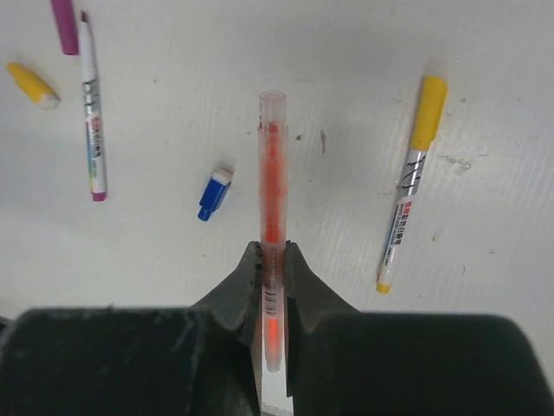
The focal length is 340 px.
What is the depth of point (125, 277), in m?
0.29
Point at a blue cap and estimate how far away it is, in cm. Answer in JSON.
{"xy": [215, 194], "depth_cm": 23.7}
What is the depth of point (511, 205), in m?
0.21
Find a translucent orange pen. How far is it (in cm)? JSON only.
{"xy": [272, 173], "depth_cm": 10.9}
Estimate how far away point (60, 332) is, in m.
0.03
